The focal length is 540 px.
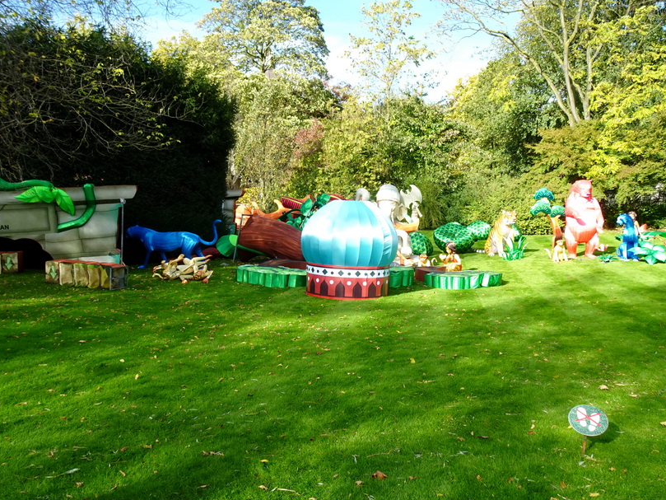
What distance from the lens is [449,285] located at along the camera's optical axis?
11469 mm

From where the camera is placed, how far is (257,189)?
26.6m

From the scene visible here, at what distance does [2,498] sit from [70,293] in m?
6.52

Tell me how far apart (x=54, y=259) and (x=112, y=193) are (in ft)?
5.84

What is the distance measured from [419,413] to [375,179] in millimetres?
20025

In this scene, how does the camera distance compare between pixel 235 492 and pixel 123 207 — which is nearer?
pixel 235 492

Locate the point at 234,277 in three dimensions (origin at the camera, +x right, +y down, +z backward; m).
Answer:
(-2.22, 0.61, -12.23)

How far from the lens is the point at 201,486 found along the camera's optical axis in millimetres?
3628

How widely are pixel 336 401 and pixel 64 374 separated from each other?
9.16 feet

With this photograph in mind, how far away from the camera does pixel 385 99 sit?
82.4 ft

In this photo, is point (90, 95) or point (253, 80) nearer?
point (90, 95)

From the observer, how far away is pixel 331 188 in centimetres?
2501

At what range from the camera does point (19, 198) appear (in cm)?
1058

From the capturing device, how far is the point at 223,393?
529cm

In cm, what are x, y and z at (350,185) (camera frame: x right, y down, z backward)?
(79, -289, -2448)

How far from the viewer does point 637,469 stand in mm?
3916

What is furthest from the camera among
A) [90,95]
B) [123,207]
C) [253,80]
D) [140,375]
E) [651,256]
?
[253,80]

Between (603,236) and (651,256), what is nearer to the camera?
(651,256)

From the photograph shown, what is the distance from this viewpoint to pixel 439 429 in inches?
179

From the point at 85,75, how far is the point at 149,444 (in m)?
6.83

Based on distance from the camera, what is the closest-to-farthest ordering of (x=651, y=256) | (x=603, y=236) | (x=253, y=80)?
(x=651, y=256) < (x=603, y=236) < (x=253, y=80)

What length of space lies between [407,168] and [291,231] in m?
12.8

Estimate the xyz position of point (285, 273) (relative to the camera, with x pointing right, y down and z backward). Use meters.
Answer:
(-1.00, 0.50, -11.41)
